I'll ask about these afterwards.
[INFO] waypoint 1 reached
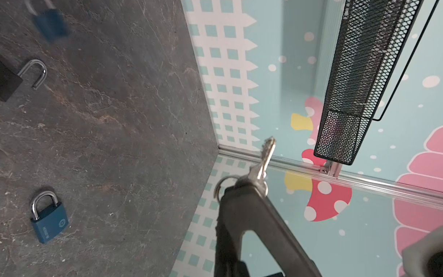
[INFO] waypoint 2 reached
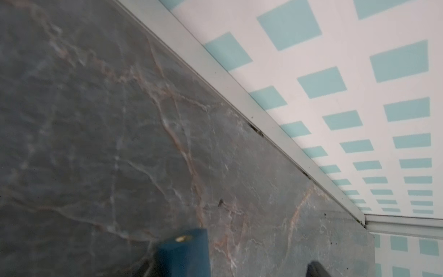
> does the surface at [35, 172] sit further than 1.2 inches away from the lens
yes
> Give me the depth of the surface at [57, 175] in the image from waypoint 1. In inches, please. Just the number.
13.2
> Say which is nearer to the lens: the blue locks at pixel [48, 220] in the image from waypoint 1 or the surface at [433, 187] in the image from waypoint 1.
blue locks at pixel [48, 220] in the image from waypoint 1
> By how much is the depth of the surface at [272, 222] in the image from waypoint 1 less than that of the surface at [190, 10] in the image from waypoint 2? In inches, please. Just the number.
2.1
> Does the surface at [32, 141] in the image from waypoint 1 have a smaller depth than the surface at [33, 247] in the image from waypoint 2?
no
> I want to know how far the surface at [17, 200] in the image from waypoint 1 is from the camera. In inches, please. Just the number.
11.6
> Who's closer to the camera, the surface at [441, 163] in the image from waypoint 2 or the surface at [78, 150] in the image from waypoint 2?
surface at [78, 150] in the image from waypoint 2
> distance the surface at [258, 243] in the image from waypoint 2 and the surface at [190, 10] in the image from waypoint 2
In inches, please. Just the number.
5.7
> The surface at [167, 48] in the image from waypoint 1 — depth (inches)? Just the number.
20.4
